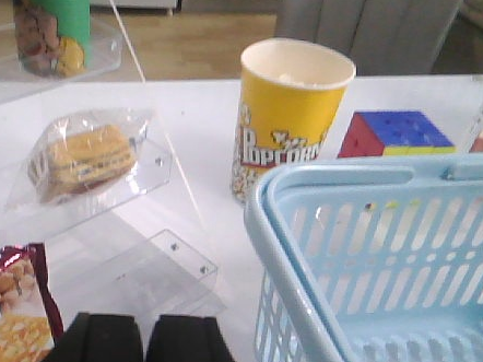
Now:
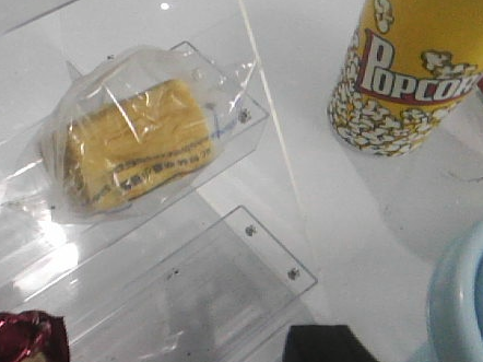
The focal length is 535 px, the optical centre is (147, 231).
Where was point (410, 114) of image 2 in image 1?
hidden
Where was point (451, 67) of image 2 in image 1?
[290, 140]
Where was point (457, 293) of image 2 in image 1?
[247, 194]
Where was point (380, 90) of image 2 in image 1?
[254, 161]
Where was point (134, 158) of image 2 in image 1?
[86, 157]
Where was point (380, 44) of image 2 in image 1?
[248, 131]
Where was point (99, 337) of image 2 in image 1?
[69, 314]
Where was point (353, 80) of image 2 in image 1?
[238, 159]
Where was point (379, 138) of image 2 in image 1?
hidden
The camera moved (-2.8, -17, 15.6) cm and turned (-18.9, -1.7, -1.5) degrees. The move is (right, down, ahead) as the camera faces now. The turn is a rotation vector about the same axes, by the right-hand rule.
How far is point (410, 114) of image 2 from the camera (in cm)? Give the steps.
In image 1: hidden, so can't triangulate
Depth ≈ 41.4 cm
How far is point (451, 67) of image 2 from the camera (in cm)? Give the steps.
In image 1: (290, 140)
Lens distortion: small
With the camera's turn undone = (290, 140) rotated by (18.9, 1.7, 1.5) degrees = (331, -57)
Parallax in y = -57 - 67 = -124 px
Pixels from centre = -57 - 231 = -288 px
Depth = (focal length · move down - pixels from centre · move ahead) / parallax = (535 · (-17) - (-288) · 15.6) / (-124) = (-9095 - (-4492.8)) / (-124) = -4602.2 / (-124) = 37.1 cm
